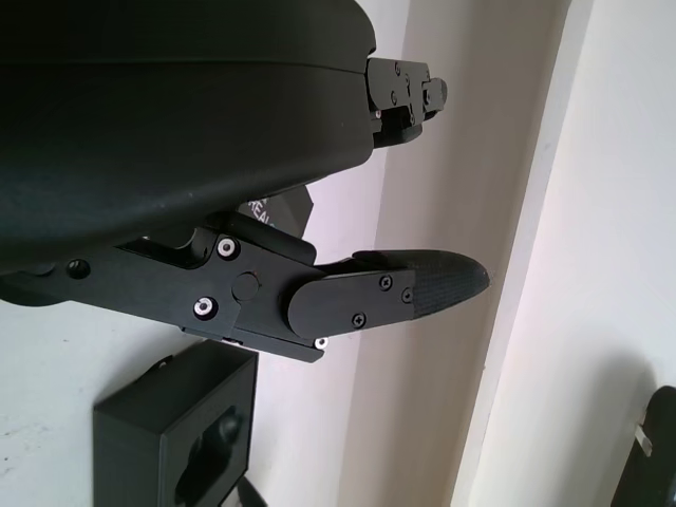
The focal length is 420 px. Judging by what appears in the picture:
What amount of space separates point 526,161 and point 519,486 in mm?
478

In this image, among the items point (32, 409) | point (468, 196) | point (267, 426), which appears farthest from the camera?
point (468, 196)

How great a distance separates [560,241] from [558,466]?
33.5cm

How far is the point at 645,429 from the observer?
54.4 cm

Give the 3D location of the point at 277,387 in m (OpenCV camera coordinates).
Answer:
(-0.052, 0.120, 0.362)

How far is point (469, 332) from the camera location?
532 mm

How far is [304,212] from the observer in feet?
0.845

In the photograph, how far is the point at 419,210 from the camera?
0.517 m

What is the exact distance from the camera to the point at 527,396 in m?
0.567

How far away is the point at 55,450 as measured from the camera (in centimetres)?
16.2

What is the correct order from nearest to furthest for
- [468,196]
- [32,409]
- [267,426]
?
[32,409] < [267,426] < [468,196]

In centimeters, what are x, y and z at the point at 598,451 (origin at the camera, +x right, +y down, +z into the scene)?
(36.4, 28.1, 57.1)

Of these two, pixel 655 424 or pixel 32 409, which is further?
pixel 655 424

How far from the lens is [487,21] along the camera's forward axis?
44.9 cm

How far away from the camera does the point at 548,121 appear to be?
0.436 m

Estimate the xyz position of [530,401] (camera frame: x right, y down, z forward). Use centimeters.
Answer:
(26.8, 21.1, 56.9)

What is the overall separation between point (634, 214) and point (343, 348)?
1.245 feet

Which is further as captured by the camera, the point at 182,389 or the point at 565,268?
the point at 565,268

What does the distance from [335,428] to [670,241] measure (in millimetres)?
475

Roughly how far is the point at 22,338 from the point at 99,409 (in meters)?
0.051

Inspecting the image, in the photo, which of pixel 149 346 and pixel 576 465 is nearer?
pixel 149 346

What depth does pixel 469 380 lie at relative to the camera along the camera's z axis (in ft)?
1.803

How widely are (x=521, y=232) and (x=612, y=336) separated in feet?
0.656
